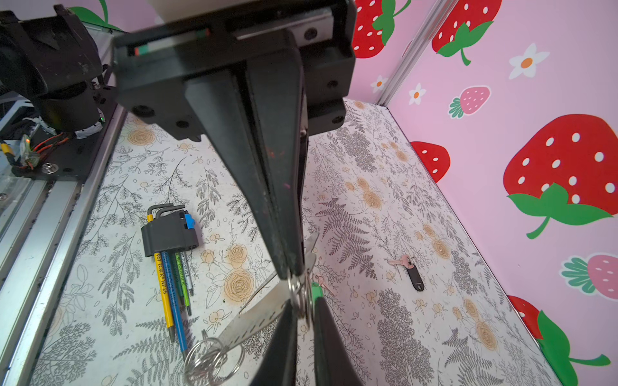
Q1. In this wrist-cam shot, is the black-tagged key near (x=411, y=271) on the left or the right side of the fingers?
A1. right

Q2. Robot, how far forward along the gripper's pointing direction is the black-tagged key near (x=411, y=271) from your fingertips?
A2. 9 inches

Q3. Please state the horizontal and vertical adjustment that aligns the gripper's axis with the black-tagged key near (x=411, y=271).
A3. right by 8 inches; down by 9 inches

